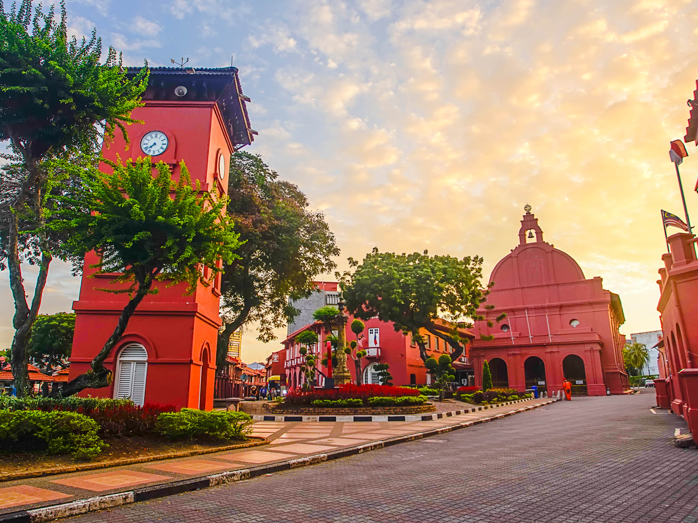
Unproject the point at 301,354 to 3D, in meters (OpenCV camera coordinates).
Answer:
(-4.38, 8.57, 43.71)

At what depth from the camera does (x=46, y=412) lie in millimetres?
7924

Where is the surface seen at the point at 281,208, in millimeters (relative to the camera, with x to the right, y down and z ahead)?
(-3462, -2724, 24372)

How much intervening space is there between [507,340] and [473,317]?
39.8 feet

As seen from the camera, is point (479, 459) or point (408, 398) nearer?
point (479, 459)

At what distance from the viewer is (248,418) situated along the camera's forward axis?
1074cm

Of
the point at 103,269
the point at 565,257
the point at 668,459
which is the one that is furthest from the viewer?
the point at 565,257

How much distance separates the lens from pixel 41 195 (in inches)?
532

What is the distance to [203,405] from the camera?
1662cm

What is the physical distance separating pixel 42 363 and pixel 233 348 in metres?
37.9

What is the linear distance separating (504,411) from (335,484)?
653 inches

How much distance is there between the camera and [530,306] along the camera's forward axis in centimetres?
4176

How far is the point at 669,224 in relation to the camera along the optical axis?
14.8 metres

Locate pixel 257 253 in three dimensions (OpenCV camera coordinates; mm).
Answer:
(-4733, -427, 24777)

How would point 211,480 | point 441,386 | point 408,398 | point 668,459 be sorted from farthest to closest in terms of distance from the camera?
point 441,386
point 408,398
point 668,459
point 211,480

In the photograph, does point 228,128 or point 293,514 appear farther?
point 228,128

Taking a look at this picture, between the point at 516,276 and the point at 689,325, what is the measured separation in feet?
104

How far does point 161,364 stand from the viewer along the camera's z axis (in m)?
14.4

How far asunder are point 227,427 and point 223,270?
42.2 ft

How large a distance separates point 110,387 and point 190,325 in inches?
110

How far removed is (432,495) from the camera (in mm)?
5651

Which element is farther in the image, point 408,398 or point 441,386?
point 441,386

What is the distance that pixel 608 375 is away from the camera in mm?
39266
